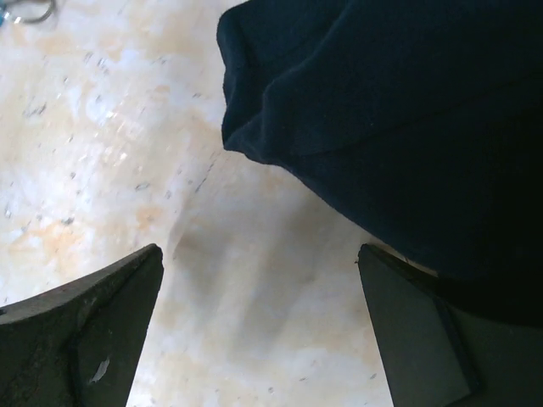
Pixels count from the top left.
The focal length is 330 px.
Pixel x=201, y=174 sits 15.3 cm from the camera.
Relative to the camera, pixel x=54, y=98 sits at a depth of 15.4 cm.
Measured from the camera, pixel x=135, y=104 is 15.1 cm away.
